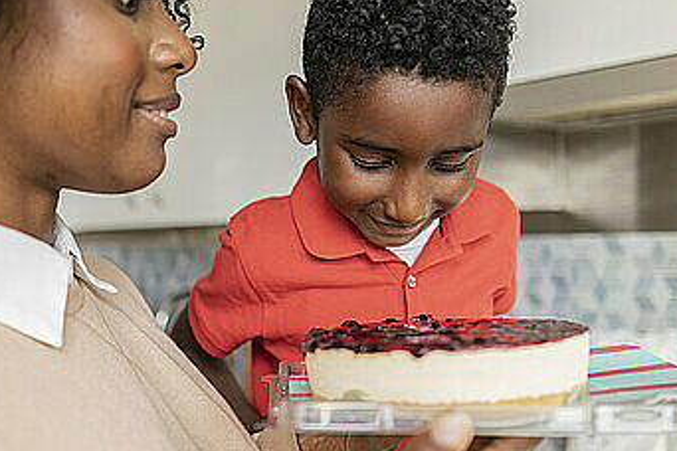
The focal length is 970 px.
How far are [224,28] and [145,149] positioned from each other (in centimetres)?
125

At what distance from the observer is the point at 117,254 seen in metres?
2.48

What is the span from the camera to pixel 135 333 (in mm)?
695

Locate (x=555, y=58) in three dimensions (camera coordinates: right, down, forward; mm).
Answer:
(280, -216, 1261)

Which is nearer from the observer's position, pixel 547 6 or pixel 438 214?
pixel 438 214

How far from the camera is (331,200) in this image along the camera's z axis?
1.06m

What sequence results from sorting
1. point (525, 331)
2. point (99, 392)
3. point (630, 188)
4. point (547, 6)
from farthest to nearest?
point (630, 188)
point (547, 6)
point (525, 331)
point (99, 392)

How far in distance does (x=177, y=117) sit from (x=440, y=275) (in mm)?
1007

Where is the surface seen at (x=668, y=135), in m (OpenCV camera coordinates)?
(0.54, -0.15, 1.60)

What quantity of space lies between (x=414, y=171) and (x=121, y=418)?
470 millimetres

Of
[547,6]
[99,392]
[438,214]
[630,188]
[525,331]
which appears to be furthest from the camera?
[630,188]

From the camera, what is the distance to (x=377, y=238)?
3.35 feet

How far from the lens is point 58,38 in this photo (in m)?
0.53

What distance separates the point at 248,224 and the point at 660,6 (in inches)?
21.6

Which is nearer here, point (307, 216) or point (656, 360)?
point (656, 360)

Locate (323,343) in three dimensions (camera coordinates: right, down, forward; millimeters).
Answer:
(-10, 82, 675)

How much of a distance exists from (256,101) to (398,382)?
1.15 metres

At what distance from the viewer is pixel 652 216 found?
5.32 feet

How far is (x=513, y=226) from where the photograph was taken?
1145 mm

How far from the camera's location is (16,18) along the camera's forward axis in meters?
0.53

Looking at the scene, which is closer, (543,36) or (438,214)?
(438,214)

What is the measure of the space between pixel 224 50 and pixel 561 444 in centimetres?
93

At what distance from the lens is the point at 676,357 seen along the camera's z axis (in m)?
1.63
